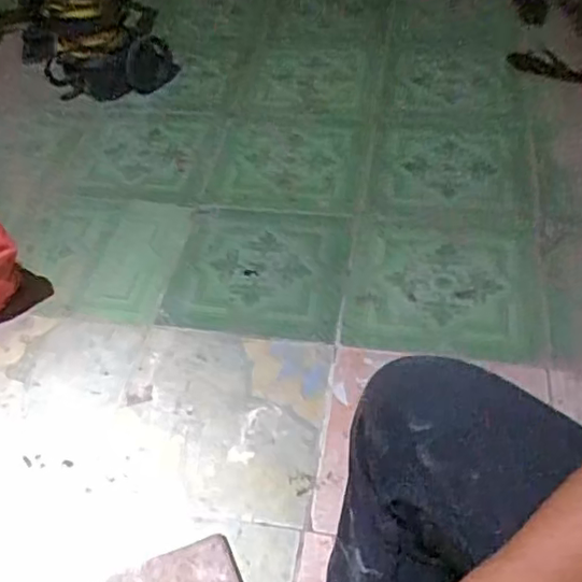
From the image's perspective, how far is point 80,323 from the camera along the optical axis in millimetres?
1415

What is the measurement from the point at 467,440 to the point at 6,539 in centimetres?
89.9

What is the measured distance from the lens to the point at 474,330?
1.39 meters

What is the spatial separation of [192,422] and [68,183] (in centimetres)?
79.9

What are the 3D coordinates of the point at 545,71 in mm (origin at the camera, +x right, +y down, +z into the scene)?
(672, -577, 1906)

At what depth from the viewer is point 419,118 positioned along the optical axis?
5.743 ft

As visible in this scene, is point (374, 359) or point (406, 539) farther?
point (374, 359)

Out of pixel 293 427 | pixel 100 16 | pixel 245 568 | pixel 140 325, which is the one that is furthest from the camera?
pixel 100 16

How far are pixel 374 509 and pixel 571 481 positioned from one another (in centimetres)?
15.9

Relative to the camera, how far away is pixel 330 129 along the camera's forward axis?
179.5cm

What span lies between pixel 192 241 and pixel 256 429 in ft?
1.77

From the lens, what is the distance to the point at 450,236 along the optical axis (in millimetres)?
1549

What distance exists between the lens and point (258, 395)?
1259 millimetres

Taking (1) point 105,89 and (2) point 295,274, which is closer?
(2) point 295,274

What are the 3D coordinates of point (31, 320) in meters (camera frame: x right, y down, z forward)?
(-0.560, 0.062, 1.409)

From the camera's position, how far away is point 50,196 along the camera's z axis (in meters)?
1.65

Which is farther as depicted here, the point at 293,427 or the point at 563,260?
the point at 563,260

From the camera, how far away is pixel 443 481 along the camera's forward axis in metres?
0.50

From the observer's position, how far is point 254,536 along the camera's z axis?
3.541ft

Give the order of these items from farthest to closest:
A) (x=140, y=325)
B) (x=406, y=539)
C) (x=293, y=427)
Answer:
(x=140, y=325), (x=293, y=427), (x=406, y=539)

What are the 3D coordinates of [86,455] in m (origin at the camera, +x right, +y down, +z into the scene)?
(-0.374, 0.301, 1.183)

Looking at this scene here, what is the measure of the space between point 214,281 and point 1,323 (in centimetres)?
47.0

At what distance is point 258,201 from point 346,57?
67.2 centimetres
